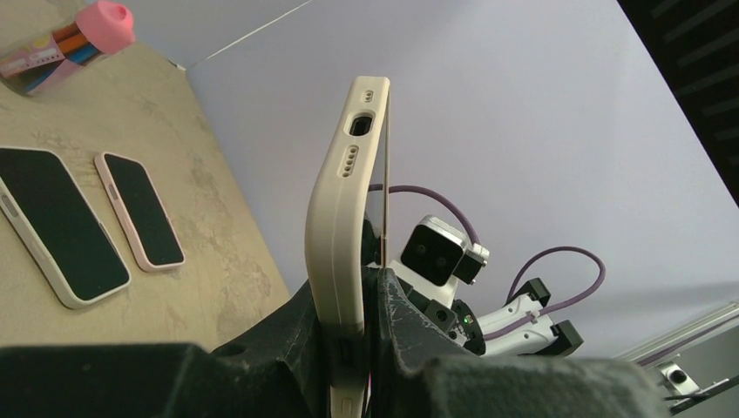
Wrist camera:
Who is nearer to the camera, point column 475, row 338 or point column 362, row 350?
point column 362, row 350
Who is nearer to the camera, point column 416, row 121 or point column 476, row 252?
point column 476, row 252
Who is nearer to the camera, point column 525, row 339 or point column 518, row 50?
point column 525, row 339
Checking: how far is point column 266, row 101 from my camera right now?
~86.8 centimetres
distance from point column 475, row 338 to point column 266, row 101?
~73.7 centimetres
